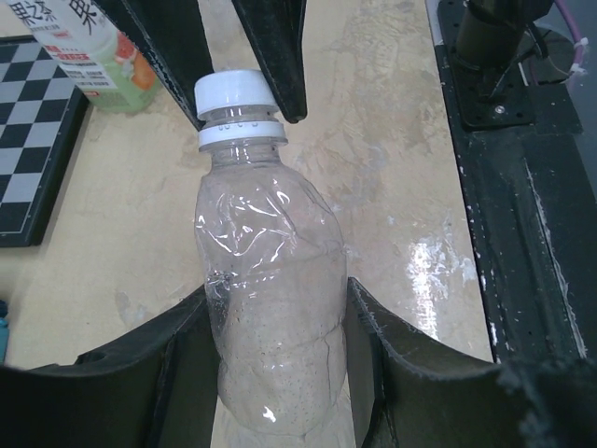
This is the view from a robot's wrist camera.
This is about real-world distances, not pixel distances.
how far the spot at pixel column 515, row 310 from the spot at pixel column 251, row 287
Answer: 27.4 cm or so.
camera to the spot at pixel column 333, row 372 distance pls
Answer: It's about 11.7 cm away.
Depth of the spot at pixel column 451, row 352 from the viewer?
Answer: 7.8 cm.
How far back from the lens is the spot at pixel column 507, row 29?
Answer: 33.8 cm, roughly.
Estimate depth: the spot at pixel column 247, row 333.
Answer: Somewhere near 10.8 cm.
